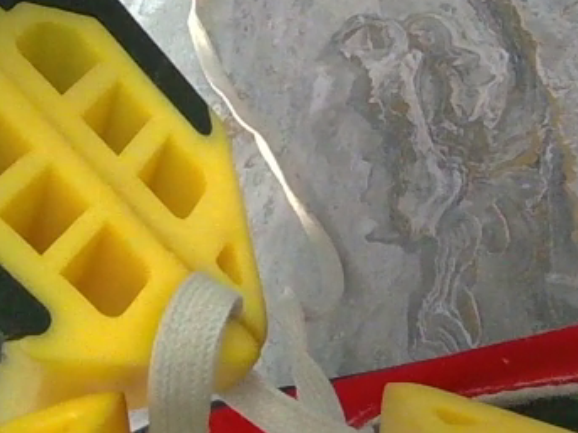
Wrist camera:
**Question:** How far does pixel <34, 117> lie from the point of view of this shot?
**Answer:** Approximately 8.6 cm.

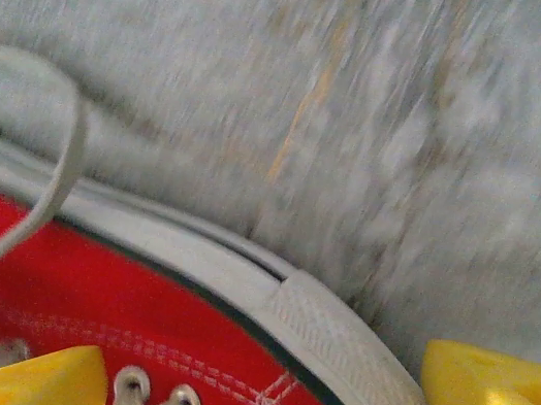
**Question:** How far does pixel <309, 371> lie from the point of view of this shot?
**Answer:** Approximately 8.8 cm.

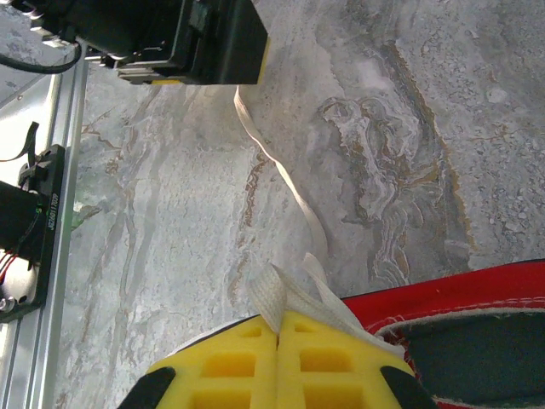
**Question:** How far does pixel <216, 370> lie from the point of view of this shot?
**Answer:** Approximately 7.2 cm.

